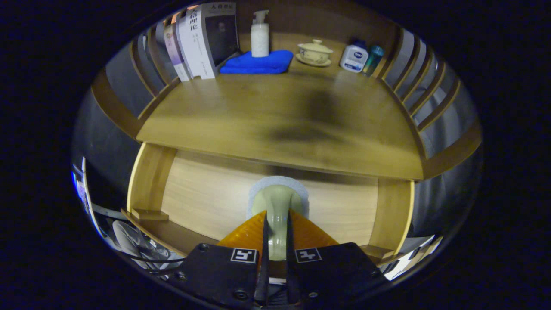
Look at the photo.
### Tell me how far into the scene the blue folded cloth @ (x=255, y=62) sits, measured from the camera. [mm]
The blue folded cloth @ (x=255, y=62) sits about 211 mm away.

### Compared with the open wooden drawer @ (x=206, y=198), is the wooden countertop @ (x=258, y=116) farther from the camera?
no

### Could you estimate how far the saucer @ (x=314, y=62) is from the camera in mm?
That's 234 mm.

